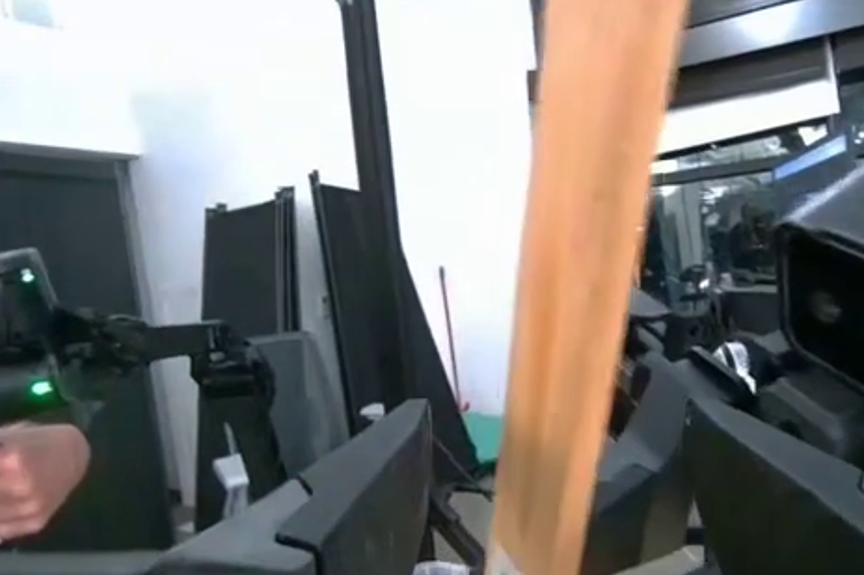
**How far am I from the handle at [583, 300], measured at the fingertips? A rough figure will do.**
Around 0.03m, I'd say.

